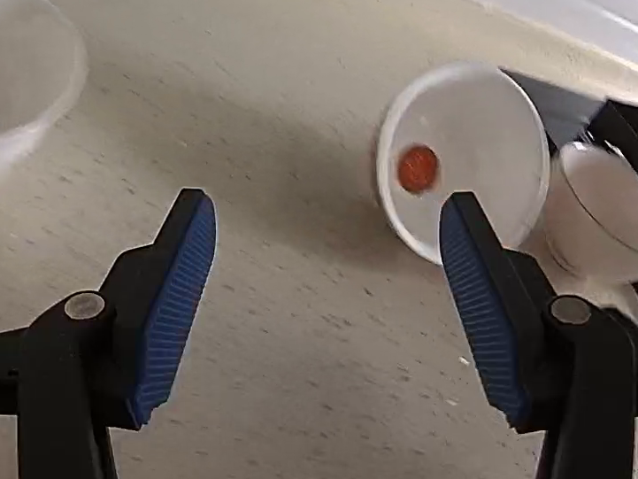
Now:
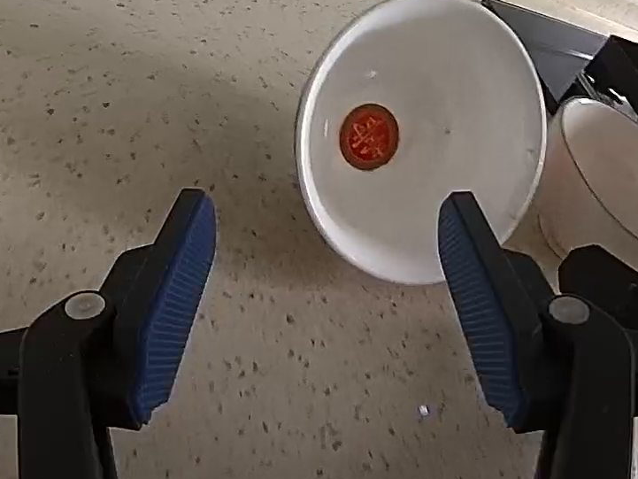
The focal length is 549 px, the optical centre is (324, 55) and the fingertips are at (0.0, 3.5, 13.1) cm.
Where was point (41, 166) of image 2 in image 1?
[182, 182]
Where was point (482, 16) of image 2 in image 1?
[502, 80]
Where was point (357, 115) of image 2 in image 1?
[409, 154]
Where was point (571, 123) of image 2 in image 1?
[569, 163]
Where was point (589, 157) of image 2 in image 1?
[586, 189]
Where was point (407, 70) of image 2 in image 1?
[444, 121]
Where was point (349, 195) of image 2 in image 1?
[404, 215]
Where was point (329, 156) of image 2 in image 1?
[391, 185]
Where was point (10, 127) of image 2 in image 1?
[152, 152]
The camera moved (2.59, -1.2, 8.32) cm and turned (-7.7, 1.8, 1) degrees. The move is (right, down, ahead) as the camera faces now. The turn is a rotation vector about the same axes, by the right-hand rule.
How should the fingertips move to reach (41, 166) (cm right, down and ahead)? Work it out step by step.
Same point in image 1: (182, 182)
Lens distortion: too large to triangulate
Depth: about 17.9 cm
Right of the camera: about -10.4 cm
Down from the camera: about 4.1 cm
Offset = (right, down, depth) - fingertips = (-10.4, 4.1, 17.9) - (0.0, 3.5, 13.1) = (-10.4, 0.6, 4.8) cm
Between the fingers? no
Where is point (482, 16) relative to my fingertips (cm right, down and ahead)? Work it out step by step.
Same point in image 1: (502, 80)
Lens distortion: too large to triangulate
Depth: about 20.2 cm
Right of the camera: about 6.0 cm
Down from the camera: about -1.5 cm
Offset = (right, down, depth) - fingertips = (6.0, -1.5, 20.2) - (0.0, 3.5, 13.1) = (6.0, -5.0, 7.1) cm
Between the fingers? no
